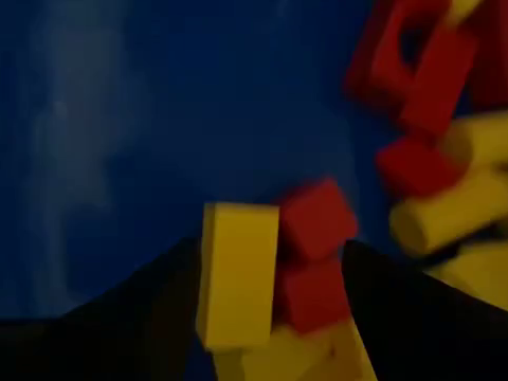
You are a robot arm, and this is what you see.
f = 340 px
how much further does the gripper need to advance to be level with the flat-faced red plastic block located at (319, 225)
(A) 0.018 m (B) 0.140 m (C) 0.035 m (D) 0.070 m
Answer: C
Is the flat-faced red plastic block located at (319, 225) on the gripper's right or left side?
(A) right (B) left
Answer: A
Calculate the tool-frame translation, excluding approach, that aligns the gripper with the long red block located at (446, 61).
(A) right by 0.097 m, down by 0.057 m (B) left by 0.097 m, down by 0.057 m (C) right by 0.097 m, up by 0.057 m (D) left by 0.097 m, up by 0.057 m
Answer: C
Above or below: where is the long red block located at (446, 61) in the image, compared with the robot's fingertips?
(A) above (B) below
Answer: A
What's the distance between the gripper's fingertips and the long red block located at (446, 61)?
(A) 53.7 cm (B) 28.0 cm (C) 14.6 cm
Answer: C
